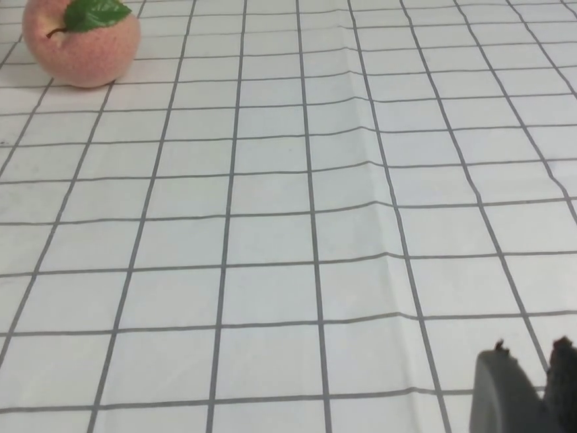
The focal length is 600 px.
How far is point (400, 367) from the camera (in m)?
0.265
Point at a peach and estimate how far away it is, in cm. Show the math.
Pixel: (82, 42)
Opposite edges: (26, 44), (138, 44)
Span in the image = 138 - 26 = 112 px
Real span ~ 7.5 cm
Distance from the camera = focal length * real span / span in the image = 600 * 7.5 / 112 = 40.2 cm
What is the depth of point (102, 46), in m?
0.415
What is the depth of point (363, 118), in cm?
41.0
